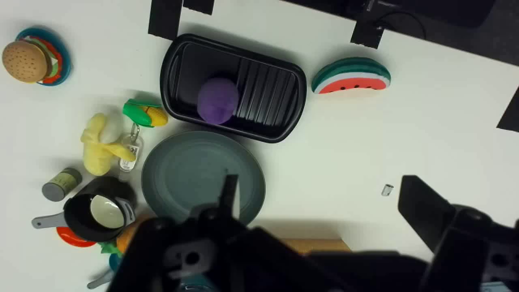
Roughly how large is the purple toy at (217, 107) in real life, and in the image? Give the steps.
Actual size ≈ 8.0 cm
Endpoints: (216, 124), (219, 77)
Size in the image = √((219 − 216)² + (124 − 77)²) = 47 px
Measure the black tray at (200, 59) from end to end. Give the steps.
Actual size ≈ 25.8 cm
Endpoints: (161, 70), (303, 108)
Size in the image = √((303 − 161)² + (108 − 70)²) = 147 px
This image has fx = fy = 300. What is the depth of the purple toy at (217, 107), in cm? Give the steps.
Depth = focal length × actual size / size in the image = 300 × 8.0 / 47 = 51.1 cm
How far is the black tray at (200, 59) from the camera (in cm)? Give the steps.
Depth = focal length × actual size / size in the image = 300 × 25.8 / 147 = 52.7 cm
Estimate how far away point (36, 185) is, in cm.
65.2
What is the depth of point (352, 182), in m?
0.626
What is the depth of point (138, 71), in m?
0.543
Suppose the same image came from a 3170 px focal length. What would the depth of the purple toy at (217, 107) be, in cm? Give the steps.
Depth = focal length × actual size / size in the image = 3170 × 8.0 / 47 = 539.6 cm
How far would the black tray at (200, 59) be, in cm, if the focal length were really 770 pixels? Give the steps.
Depth = focal length × actual size / size in the image = 770 × 25.8 / 147 = 135.1 cm
